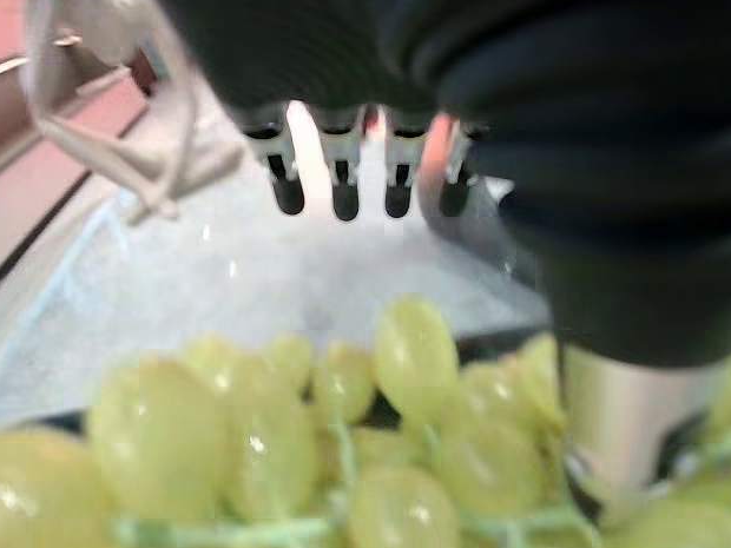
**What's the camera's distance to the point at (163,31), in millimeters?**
~301 mm

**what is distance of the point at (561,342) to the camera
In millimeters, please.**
~63 mm

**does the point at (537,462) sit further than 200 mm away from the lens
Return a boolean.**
false

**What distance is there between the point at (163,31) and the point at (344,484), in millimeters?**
~355 mm

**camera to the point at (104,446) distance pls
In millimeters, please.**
~67 mm

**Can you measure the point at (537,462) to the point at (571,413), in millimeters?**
~18 mm

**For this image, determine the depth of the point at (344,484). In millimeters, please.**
~79 mm

